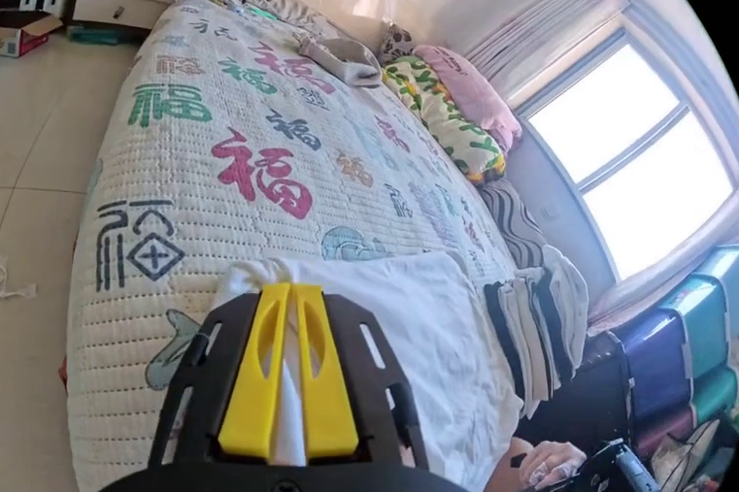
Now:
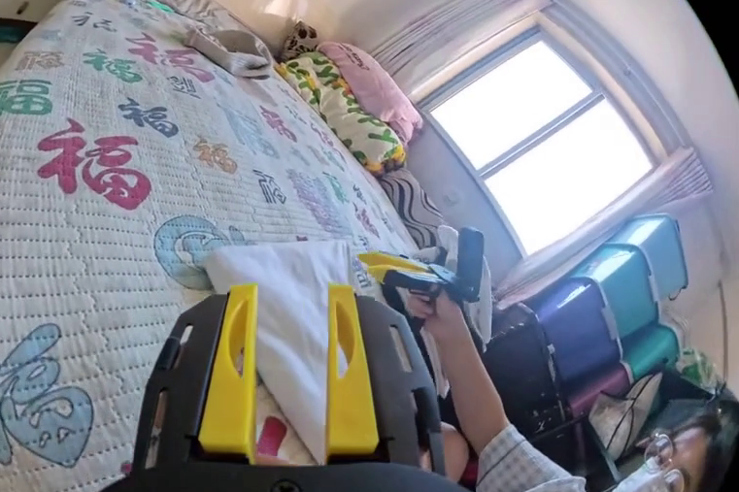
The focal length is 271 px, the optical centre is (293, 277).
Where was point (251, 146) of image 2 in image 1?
[378, 158]
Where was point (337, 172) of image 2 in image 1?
[446, 183]
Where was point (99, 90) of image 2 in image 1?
[245, 100]
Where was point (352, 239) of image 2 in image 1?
[464, 253]
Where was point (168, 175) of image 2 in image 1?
[322, 187]
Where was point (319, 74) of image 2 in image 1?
[417, 79]
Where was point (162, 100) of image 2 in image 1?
[300, 112]
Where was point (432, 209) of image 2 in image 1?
[531, 223]
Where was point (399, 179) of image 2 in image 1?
[499, 189]
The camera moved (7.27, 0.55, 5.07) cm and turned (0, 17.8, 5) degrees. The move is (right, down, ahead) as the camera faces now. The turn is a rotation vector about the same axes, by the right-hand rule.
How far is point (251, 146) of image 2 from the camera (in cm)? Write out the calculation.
Same point in image 1: (378, 158)
Lens distortion: too large to triangulate
Depth by eye ≈ 50.8 cm
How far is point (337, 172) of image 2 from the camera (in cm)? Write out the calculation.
Same point in image 1: (446, 183)
Lens distortion: too large to triangulate
Depth by eye ≈ 87.0 cm
